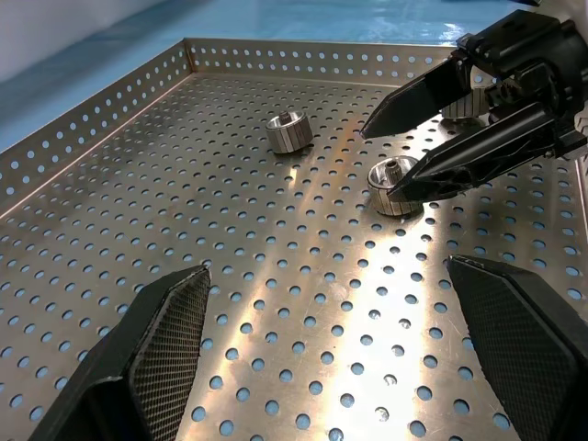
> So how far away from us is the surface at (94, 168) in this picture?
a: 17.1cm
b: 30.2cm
b
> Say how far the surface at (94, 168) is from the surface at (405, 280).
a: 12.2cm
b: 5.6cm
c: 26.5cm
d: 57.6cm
c
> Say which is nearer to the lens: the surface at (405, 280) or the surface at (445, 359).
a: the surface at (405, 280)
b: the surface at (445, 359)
b
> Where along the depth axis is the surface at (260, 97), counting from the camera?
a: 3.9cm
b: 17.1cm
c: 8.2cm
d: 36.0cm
d
